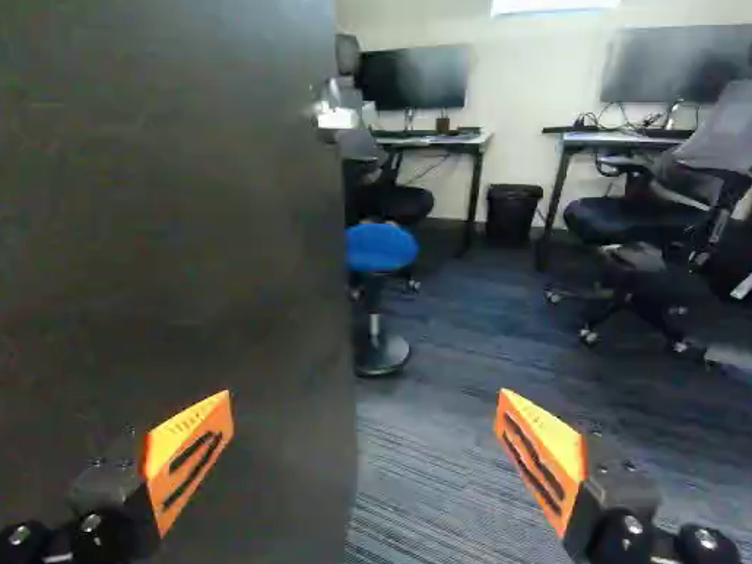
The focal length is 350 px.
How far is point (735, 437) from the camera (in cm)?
113.1
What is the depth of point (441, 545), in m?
0.911
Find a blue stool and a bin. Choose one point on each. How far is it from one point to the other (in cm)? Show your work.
Blue stool: pixel (380, 249), depth ≈ 121.1 cm
Bin: pixel (513, 212), depth ≈ 251.0 cm
Gap in the image plane ≈ 117.4 cm
Depth gap = 251.0 - 121.1 = 129.9 cm
Distance = √(gap in the image plane² + depth gap²) = √(117.4² + 129.9²) = 175.1 cm
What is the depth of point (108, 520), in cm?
10.6
